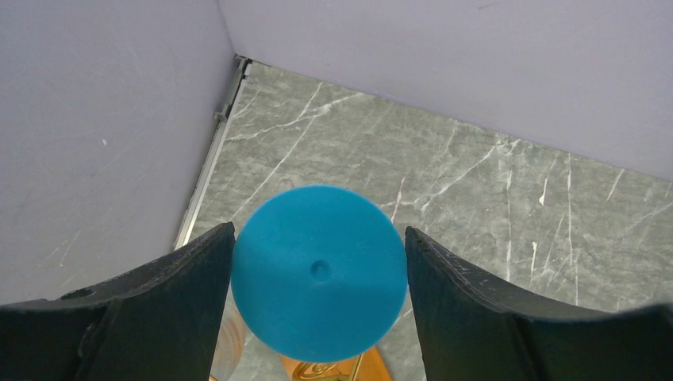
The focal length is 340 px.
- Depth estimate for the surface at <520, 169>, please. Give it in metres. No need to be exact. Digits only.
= 0.54
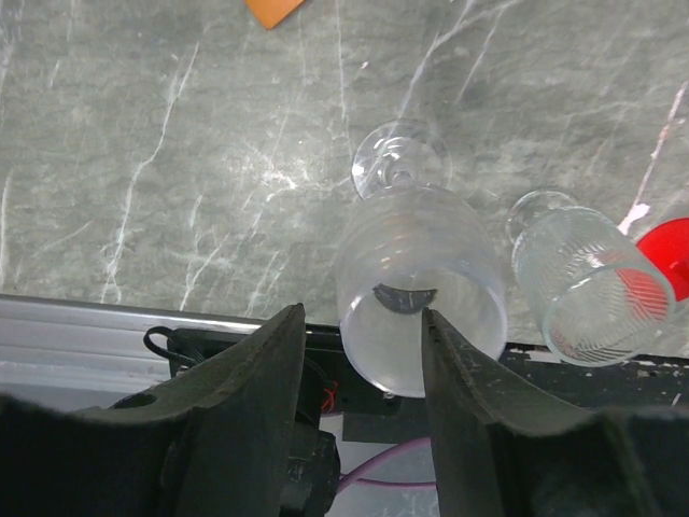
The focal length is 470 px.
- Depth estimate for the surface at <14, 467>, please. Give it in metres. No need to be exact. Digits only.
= 0.04
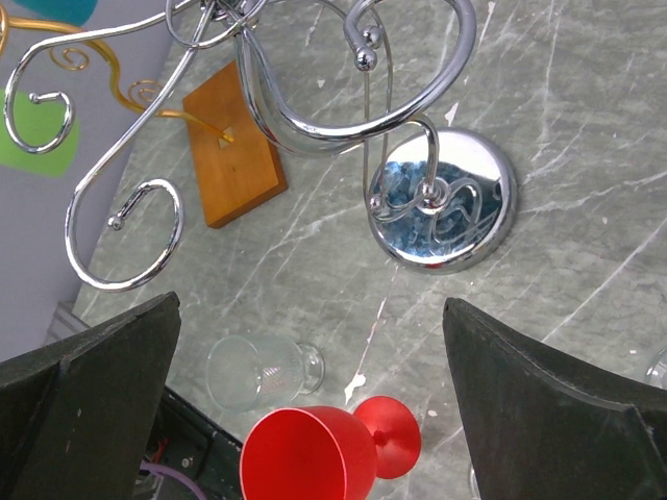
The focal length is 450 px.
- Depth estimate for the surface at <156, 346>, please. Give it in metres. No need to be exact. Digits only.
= 0.13
